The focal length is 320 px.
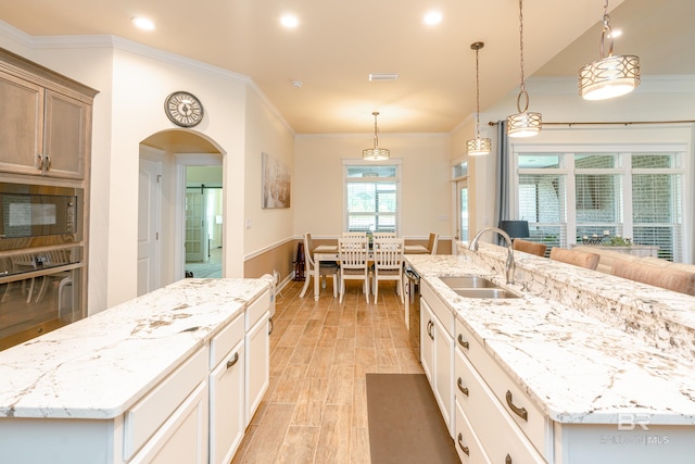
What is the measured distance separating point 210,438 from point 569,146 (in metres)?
6.36

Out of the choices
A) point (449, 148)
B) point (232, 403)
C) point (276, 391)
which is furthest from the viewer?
point (449, 148)

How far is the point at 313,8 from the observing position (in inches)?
101

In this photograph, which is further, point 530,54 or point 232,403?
point 530,54

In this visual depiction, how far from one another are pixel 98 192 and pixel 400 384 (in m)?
3.19

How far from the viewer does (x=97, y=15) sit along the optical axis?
2.65 m

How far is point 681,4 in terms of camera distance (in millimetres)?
3189

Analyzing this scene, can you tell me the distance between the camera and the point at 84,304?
2789 millimetres

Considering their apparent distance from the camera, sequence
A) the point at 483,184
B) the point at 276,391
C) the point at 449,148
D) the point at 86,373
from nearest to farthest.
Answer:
the point at 86,373
the point at 276,391
the point at 483,184
the point at 449,148

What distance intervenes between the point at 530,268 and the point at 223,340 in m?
1.82

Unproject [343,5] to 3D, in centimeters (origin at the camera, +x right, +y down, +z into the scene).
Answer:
(-3, -180, 253)

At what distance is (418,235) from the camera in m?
6.72

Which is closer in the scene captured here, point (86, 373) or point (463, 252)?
point (86, 373)

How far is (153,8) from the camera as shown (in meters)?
2.55

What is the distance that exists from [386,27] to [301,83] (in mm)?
1521

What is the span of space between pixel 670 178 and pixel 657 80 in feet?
5.33

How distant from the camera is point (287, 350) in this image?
3.20m

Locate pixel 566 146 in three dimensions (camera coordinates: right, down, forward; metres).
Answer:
(3.70, -1.45, 5.38)

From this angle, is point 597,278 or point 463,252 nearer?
point 597,278

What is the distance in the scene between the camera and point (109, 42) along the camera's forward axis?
297 centimetres

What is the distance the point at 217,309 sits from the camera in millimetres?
1575

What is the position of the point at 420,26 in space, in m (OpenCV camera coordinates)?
(0.65, -1.83, 2.83)

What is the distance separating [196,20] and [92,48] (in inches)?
45.0
